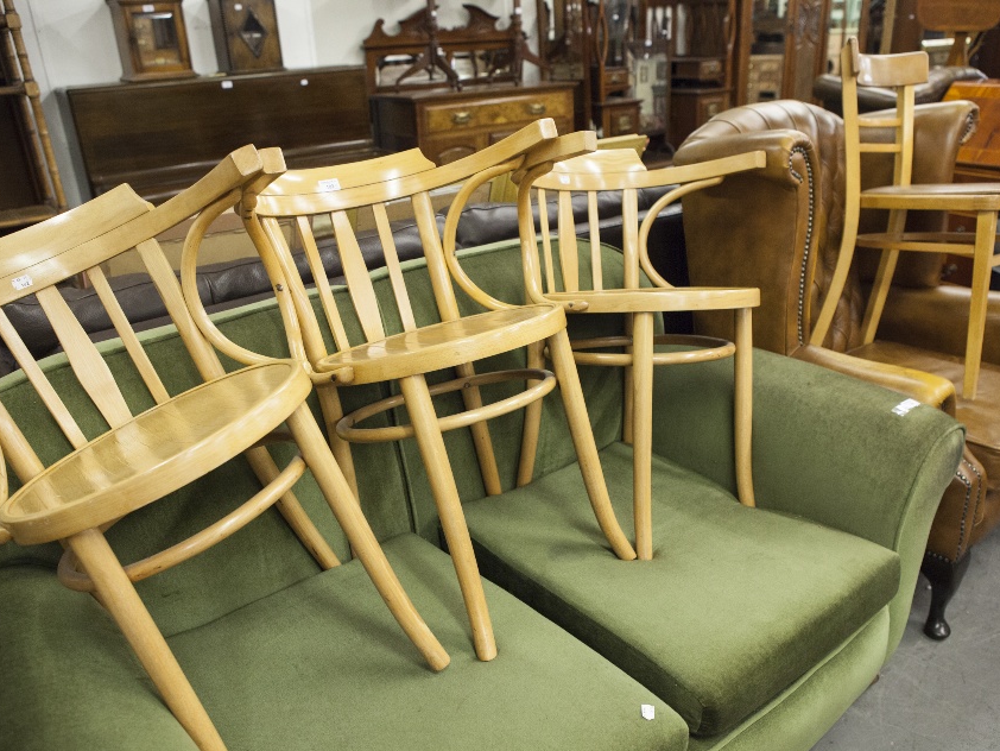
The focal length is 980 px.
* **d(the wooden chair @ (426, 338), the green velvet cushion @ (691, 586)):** 0.53 m
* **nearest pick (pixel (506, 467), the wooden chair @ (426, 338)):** the wooden chair @ (426, 338)
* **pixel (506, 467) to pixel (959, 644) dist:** 0.93 m
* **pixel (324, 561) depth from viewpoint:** 1.53 m
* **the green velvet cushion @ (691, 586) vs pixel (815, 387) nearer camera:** the green velvet cushion @ (691, 586)
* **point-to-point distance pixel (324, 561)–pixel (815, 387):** 0.87 m
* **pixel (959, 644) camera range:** 1.87 m
